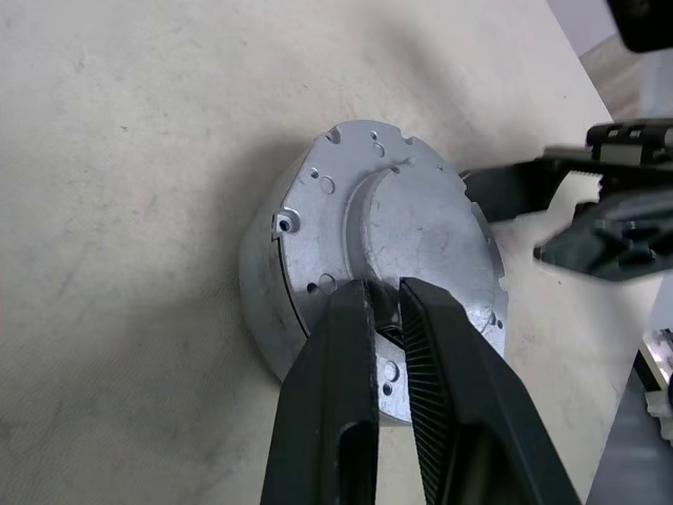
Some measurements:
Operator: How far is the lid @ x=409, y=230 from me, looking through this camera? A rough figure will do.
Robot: ~0.12 metres
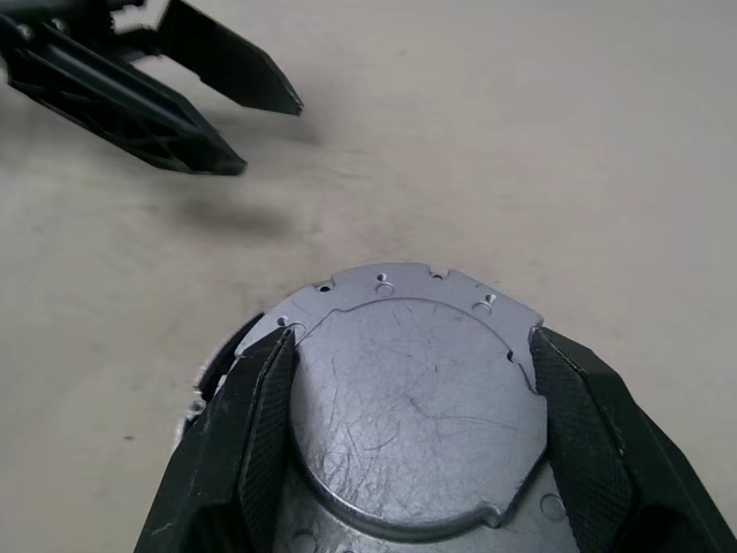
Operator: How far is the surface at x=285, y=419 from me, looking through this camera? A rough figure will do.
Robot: ~0.09 metres
